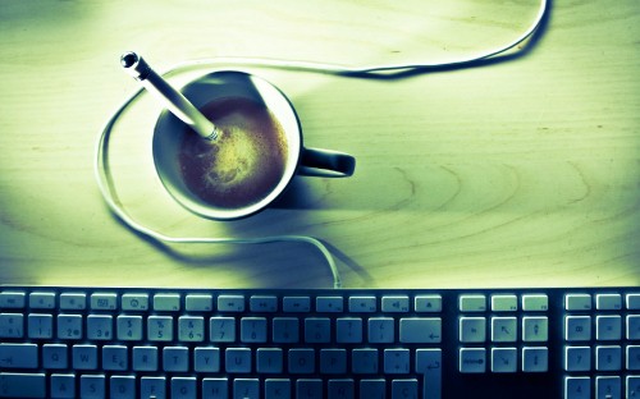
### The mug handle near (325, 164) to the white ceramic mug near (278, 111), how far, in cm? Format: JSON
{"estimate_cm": 4.8}

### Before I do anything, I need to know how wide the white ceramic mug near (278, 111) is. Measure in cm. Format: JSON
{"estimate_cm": 12.0}

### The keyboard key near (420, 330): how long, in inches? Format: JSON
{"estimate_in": 1.0}

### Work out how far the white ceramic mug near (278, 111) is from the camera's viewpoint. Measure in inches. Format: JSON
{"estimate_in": 22.3}

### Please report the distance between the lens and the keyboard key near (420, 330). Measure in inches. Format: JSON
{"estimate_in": 22.4}

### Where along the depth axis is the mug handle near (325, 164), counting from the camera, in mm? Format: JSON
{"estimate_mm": 547}

